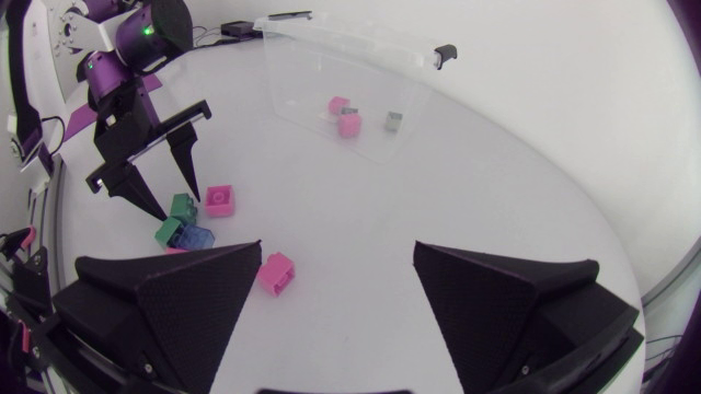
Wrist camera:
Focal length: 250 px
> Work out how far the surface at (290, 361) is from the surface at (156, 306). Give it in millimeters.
187 millimeters
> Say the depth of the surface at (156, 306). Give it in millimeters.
35 millimeters
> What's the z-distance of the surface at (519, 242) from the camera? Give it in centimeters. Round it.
28 centimeters
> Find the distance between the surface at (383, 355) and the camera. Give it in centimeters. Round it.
18 centimeters
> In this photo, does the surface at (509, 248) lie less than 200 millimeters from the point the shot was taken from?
No
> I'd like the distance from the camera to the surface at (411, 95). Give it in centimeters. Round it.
27 centimeters
